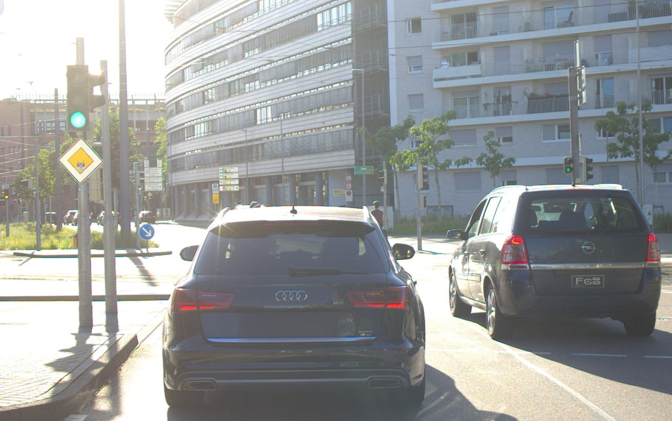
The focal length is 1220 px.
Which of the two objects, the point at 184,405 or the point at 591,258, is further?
the point at 591,258

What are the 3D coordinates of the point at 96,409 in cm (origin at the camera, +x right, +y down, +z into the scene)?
(-172, 141, 870)

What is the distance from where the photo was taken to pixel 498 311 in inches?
528

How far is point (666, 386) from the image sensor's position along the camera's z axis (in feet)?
31.8

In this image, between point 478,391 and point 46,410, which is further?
point 478,391

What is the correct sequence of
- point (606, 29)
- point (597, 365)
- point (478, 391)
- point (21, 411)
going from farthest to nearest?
point (606, 29), point (597, 365), point (478, 391), point (21, 411)

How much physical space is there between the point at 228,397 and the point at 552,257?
16.7 ft

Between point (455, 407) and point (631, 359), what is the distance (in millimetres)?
3091

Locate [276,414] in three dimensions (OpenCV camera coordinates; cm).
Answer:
(-39, 132, 795)

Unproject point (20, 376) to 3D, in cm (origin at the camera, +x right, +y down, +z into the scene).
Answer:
(-254, 132, 979)

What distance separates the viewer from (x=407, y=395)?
7758mm

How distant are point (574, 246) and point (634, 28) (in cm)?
7021

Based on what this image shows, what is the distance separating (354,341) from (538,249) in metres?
4.73

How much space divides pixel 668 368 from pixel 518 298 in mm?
1709

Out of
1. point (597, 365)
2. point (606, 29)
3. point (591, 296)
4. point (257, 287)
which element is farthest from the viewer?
point (606, 29)

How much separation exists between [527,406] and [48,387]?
11.6ft

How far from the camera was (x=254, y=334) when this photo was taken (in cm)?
719

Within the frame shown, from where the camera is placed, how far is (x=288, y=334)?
7.59 meters

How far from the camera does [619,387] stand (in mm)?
9623

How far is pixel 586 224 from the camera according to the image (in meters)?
11.9

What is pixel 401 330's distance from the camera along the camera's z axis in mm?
7625

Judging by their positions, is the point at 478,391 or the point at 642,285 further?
the point at 642,285

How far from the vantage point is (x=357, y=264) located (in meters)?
7.73
